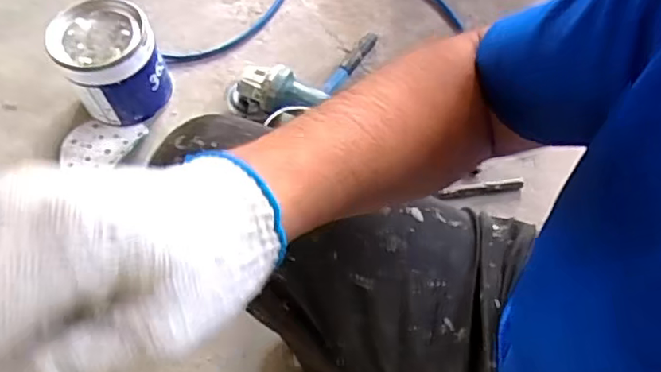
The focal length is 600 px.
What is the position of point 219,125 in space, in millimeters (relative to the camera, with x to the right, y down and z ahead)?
(-94, -52, 527)

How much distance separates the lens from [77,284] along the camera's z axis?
17.4 cm

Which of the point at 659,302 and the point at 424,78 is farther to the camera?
the point at 424,78

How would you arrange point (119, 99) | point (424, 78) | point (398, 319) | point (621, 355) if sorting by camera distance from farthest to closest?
1. point (119, 99)
2. point (398, 319)
3. point (424, 78)
4. point (621, 355)

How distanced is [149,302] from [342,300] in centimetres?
30.6

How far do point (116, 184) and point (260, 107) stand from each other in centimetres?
79.5

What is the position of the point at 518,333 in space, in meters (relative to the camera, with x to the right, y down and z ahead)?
(0.125, 0.098, 0.391)

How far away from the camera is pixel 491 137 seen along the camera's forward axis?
1.277 feet

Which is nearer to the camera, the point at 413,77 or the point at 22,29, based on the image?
the point at 413,77

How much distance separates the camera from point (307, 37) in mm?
1138

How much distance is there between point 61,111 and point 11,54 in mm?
215

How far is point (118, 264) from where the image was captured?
18.1 centimetres

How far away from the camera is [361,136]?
0.29 metres

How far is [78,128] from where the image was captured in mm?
1061

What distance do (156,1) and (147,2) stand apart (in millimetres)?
18

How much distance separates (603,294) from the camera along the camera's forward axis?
0.29 metres

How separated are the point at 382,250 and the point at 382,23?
75.0 cm

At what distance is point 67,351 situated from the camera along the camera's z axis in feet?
0.61

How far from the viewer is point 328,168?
0.27 m

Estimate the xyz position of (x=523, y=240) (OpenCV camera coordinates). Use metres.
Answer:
(0.174, 0.049, 0.525)

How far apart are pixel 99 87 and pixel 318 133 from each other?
78.3cm

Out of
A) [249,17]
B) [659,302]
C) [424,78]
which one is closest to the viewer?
[659,302]

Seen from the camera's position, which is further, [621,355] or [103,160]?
[103,160]
